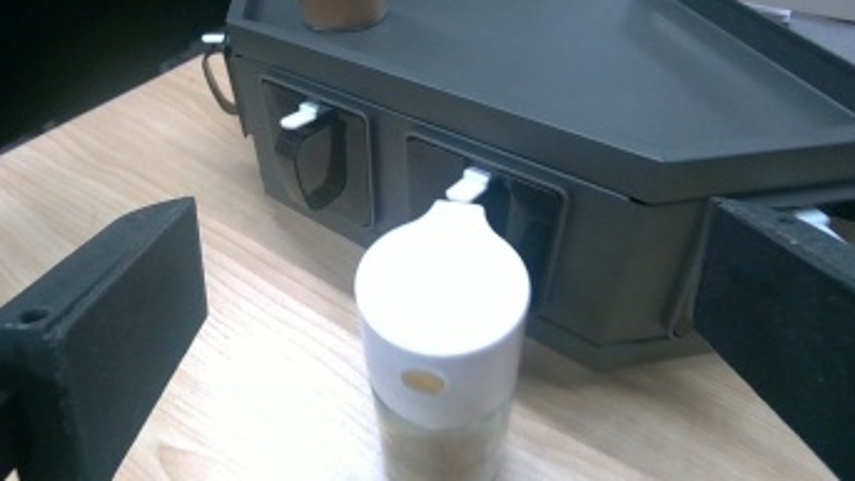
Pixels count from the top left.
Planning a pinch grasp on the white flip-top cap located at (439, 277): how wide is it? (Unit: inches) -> Around 2.3 inches, I'd say.
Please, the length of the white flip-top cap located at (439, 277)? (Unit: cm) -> About 8.3 centimetres, I think.
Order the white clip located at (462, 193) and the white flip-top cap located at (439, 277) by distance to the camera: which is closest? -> The white flip-top cap is nearer the lens.
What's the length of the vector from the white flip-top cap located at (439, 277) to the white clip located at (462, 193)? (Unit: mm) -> About 62 millimetres, straight-line.
